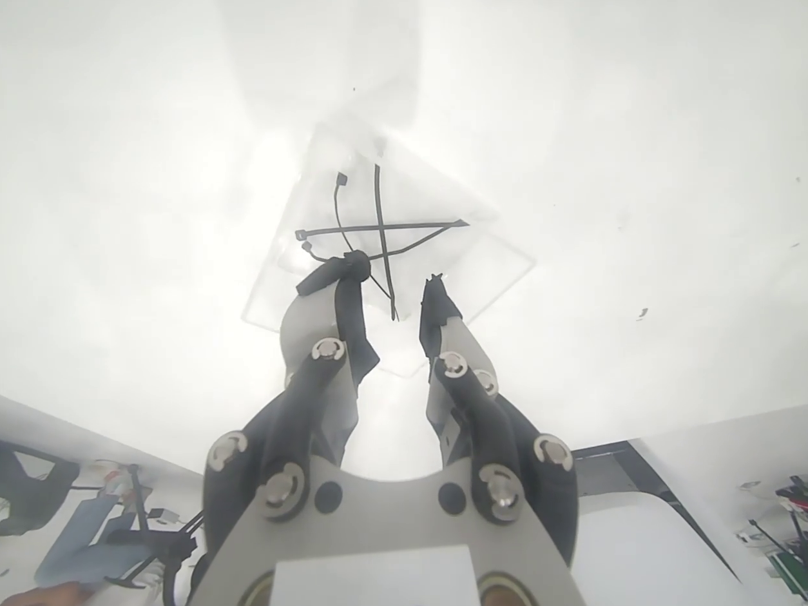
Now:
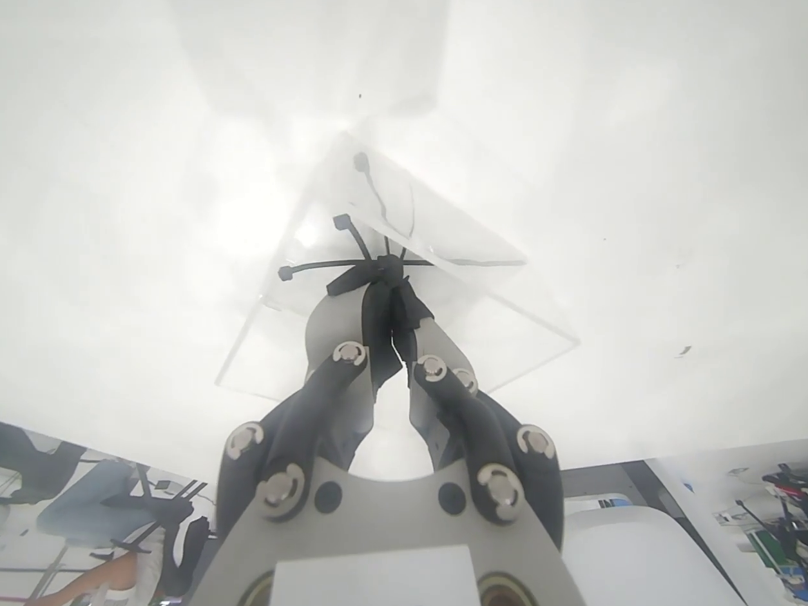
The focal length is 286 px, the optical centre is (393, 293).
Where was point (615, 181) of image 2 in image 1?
[555, 154]
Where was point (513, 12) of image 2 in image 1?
[461, 27]
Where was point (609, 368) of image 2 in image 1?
[579, 333]
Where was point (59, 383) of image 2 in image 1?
[85, 360]
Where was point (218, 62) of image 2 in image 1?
[249, 65]
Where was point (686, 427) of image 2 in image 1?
[662, 399]
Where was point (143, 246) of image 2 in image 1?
[177, 219]
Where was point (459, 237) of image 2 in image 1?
[437, 206]
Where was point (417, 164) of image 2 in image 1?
[399, 143]
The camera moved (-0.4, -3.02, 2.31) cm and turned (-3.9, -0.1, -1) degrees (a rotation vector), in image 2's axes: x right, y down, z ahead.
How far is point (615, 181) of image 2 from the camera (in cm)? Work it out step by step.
Match in image 1: (555, 154)
Lens distortion: small
Corrected for the turn = (555, 154) rotated by (3.9, 0.1, 1) degrees = (564, 132)
Shift in x = 564 - 615 = -51 px
Pixels from centre = 564 - 393 = 171 px
Depth = (focal length · move right - pixels from centre · move ahead) / shift = (286 · (-0.4) - 171 · 2.31) / (-51) = (-114.4 - 395.01) / (-51) = -509.41 / (-51) = 10.0 cm
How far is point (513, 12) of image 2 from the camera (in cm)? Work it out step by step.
Match in image 1: (461, 27)
Lens distortion: small
Corrected for the turn = (461, 27) rotated by (3.9, 0.1, 1) degrees = (471, -11)
Shift in x = 471 - 513 = -42 px
Pixels from centre = 471 - 393 = 78 px
Depth = (focal length · move right - pixels from centre · move ahead) / shift = (286 · (-0.4) - 78 · 2.31) / (-42) = (-114.4 - 180.18) / (-42) = -294.58 / (-42) = 7.0 cm
